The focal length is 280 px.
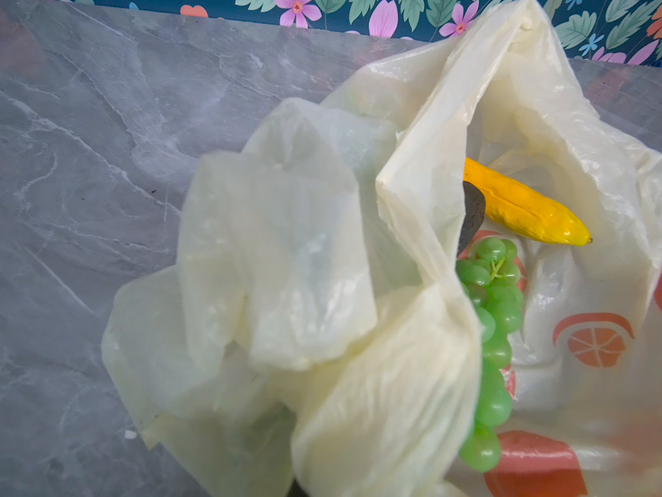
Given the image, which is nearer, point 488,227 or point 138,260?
point 138,260

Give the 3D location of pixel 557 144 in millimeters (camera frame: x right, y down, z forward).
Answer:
(144, -61, 173)

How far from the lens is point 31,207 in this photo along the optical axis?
0.627 feet

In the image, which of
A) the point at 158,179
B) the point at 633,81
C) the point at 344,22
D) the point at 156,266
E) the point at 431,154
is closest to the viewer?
the point at 431,154

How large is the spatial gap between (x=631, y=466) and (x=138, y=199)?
12.99 inches

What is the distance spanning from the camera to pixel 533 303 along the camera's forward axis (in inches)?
7.86

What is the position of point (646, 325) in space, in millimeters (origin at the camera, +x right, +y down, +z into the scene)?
(189, 43, 161)

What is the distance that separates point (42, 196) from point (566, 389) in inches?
14.65

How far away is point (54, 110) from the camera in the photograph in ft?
0.768

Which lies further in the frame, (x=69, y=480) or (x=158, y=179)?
(x=158, y=179)

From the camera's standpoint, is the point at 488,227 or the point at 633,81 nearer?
the point at 488,227

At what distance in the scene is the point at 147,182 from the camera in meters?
0.213

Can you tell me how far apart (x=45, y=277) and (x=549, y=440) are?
30.2 centimetres

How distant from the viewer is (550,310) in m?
0.198

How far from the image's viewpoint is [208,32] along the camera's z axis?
1.054 ft

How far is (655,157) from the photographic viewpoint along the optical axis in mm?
171

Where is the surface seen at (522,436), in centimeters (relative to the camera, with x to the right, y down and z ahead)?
(10.3, 9.5, 14.6)

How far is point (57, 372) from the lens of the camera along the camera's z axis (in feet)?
0.488

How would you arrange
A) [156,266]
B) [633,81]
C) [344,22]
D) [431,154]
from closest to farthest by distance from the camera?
1. [431,154]
2. [156,266]
3. [344,22]
4. [633,81]

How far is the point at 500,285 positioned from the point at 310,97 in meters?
0.241

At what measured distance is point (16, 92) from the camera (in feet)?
0.780

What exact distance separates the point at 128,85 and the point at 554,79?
13.40 inches

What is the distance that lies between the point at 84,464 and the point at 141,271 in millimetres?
95
